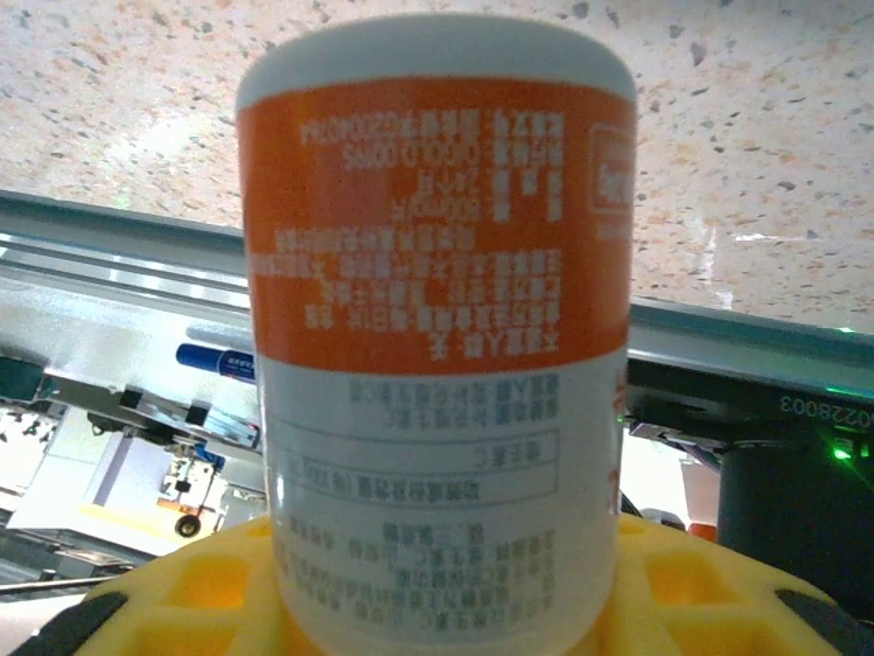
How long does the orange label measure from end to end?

1.6 inches

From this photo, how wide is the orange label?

1.0 inches

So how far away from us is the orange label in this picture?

2.0 inches

